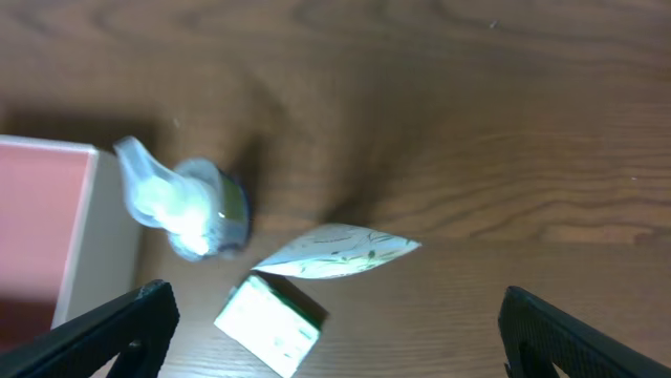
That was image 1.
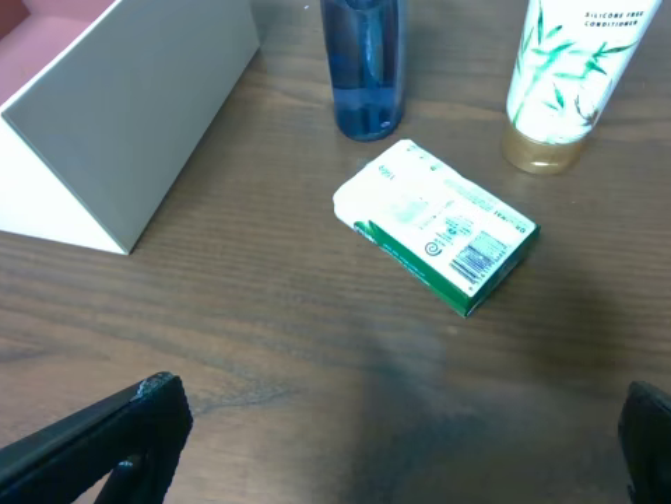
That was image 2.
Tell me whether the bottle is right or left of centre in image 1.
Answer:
left
